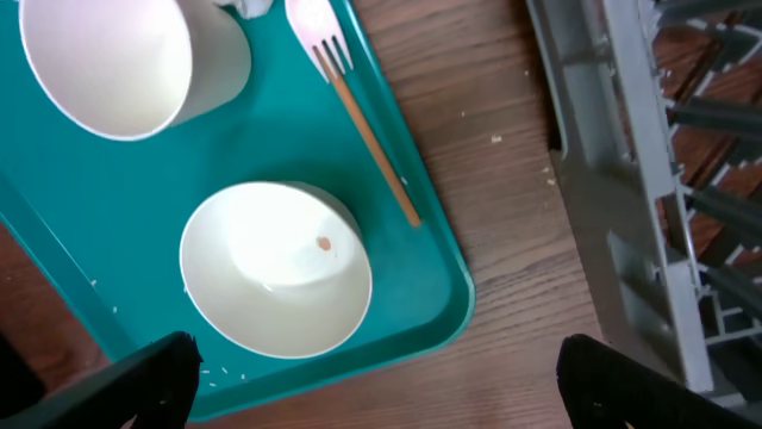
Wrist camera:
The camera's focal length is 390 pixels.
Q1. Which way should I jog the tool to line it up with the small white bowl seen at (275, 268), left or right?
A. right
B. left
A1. B.

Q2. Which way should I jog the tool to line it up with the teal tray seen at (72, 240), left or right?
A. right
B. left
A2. B.

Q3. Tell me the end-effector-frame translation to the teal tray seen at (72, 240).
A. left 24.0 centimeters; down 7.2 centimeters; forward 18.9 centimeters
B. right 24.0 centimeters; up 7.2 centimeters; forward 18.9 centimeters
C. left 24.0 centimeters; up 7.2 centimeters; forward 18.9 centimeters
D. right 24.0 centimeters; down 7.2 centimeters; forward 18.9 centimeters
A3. A.

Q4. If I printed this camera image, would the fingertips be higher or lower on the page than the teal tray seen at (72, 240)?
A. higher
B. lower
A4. B.

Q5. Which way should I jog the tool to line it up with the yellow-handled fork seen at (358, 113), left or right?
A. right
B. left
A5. B.

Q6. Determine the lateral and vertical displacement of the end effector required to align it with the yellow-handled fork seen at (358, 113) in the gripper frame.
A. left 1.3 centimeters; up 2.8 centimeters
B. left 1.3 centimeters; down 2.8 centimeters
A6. A.

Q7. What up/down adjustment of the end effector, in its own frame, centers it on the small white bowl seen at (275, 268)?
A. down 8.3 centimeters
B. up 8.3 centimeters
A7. A.

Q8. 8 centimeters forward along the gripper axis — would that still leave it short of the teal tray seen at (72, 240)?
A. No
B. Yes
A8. B.

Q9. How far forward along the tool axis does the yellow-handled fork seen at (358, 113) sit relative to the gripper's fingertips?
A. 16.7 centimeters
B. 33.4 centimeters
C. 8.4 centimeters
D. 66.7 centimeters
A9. A.

